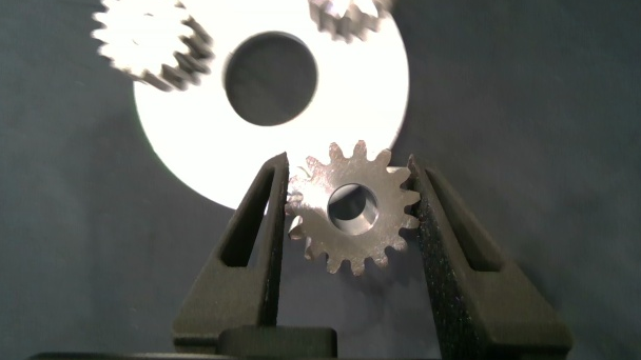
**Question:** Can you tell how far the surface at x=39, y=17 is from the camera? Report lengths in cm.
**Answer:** Close to 18.1 centimeters.

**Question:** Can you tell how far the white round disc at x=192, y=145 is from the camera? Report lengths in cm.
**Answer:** Close to 17.6 centimeters.

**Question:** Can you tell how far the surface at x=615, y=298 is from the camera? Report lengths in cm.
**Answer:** Close to 18.7 centimeters.

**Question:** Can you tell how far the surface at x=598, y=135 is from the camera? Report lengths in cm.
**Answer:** Close to 18.9 centimeters.

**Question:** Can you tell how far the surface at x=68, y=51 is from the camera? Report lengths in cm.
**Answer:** Close to 18.1 centimeters.

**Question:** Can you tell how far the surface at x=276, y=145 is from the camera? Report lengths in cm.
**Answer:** Close to 17.7 centimeters.

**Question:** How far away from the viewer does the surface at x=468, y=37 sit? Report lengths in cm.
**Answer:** About 18.8 centimeters.

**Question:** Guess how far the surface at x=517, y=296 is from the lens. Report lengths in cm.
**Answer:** About 7.2 centimeters from the camera.

